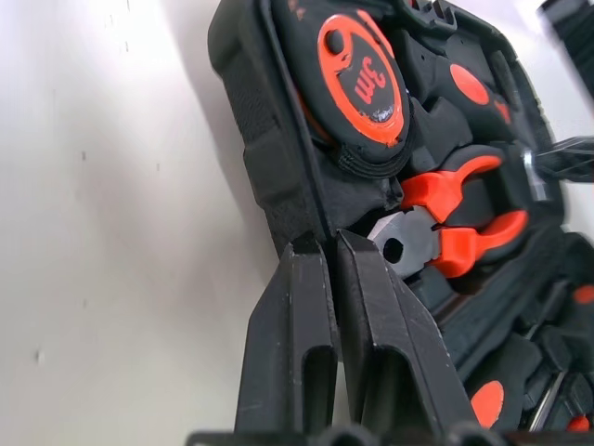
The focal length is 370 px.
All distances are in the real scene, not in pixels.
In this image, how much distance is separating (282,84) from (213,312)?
6.9cm

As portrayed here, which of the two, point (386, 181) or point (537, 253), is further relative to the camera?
point (537, 253)

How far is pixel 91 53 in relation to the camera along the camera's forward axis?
4.53 inches

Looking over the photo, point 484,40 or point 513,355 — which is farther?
point 484,40

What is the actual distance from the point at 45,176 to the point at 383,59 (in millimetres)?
118

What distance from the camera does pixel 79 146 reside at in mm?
104

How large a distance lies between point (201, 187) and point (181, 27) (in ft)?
0.221

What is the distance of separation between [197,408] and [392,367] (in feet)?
0.203

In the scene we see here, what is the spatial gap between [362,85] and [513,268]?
113 millimetres

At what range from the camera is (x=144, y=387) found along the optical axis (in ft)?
0.303

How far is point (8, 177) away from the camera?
3.58 inches

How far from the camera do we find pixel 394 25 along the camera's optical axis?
166mm

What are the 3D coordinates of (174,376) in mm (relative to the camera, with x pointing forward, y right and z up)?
(97, -33, -41)

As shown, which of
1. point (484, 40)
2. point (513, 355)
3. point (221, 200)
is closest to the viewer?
point (221, 200)

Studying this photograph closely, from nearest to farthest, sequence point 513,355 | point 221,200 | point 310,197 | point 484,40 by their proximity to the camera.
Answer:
1. point 310,197
2. point 221,200
3. point 513,355
4. point 484,40

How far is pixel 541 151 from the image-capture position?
22.0 cm

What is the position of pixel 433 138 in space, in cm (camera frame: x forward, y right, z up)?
(16.0, 6.0, 3.8)

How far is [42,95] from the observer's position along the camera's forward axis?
0.102 m

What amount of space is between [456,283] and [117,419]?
0.129m

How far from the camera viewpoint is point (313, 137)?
0.115 meters

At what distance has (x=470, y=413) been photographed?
0.179ft

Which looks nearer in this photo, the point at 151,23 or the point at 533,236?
the point at 151,23

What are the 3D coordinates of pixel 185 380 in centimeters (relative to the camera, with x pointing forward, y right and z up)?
(9.9, -3.0, -4.2)
